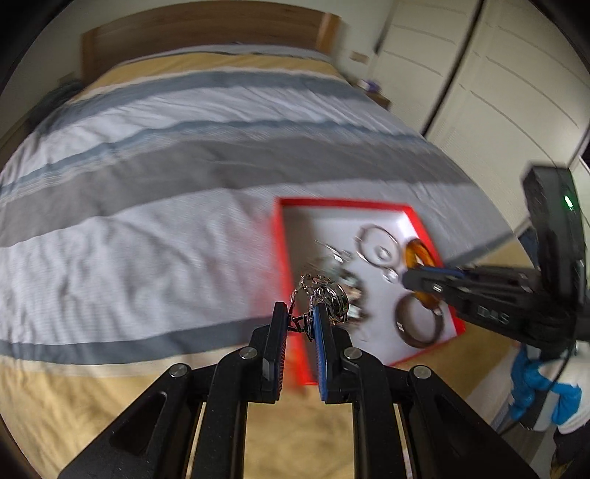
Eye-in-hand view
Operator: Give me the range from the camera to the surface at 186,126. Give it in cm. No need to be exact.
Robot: The depth is 39 cm.
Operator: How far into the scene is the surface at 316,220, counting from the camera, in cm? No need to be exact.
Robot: Roughly 30 cm from the viewpoint.
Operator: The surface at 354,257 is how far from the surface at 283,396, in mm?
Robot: roughly 186 mm
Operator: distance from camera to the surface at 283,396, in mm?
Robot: 169 mm, roughly.
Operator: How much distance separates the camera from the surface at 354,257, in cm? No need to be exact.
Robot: Estimated at 28 cm.
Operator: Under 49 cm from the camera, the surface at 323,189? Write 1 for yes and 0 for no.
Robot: 1
